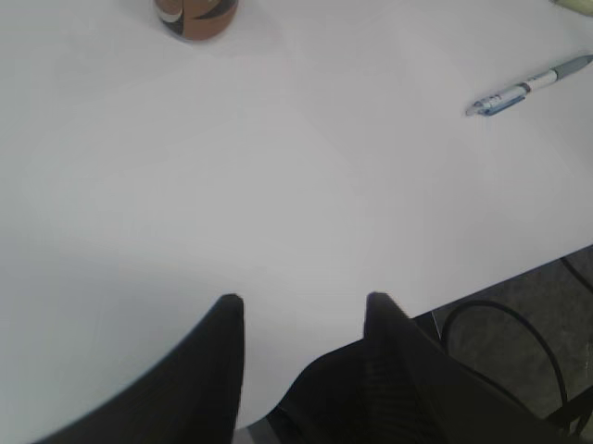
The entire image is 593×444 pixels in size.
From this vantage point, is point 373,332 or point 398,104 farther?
point 398,104

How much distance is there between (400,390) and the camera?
3.40 inches

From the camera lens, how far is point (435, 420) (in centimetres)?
6.6

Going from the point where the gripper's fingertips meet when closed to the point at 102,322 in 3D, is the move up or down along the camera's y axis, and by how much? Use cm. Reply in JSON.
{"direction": "down", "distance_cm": 4.2}

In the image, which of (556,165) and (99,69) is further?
(556,165)

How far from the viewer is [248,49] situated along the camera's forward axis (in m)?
0.339

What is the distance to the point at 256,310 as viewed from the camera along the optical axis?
1.044 feet

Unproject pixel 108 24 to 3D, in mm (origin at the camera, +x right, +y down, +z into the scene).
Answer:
(-129, -125, 315)

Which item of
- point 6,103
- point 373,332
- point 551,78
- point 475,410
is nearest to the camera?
point 475,410

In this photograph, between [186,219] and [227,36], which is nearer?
[186,219]

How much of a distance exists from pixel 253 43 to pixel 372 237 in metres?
0.171

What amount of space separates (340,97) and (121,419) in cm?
31.4

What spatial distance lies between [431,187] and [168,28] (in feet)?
0.757

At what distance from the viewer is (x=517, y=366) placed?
1.124 metres

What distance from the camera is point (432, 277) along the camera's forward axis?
35.6 cm

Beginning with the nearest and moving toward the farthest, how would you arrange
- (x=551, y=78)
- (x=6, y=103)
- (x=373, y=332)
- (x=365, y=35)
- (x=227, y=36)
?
(x=373, y=332) < (x=6, y=103) < (x=227, y=36) < (x=365, y=35) < (x=551, y=78)

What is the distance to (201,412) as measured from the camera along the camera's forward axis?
0.076m

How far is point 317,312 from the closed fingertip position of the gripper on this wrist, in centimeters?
21.4

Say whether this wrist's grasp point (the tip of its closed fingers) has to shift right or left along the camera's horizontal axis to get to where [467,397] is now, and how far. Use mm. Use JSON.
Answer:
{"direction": "right", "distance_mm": 25}

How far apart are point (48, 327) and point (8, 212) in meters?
0.076

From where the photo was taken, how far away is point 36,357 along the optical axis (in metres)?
0.281

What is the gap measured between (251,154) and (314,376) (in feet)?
0.540

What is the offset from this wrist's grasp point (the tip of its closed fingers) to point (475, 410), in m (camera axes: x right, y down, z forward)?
(0.024, -0.001, -0.052)

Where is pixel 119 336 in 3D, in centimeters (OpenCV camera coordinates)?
(-11.4, 8.3, 29.4)

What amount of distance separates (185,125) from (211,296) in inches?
4.74

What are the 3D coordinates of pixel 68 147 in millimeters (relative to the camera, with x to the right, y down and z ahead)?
(-149, -39, 299)

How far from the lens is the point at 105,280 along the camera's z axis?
0.968ft
